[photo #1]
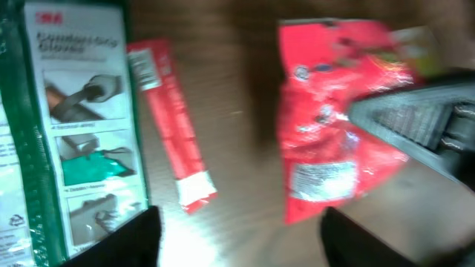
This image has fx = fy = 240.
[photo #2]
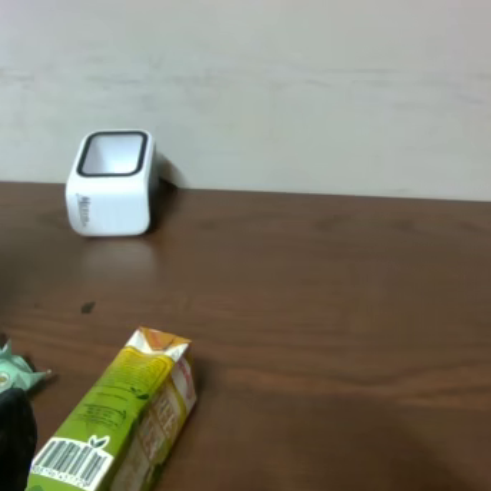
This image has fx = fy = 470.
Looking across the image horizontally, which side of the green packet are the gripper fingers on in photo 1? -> right
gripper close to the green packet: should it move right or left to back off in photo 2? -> right
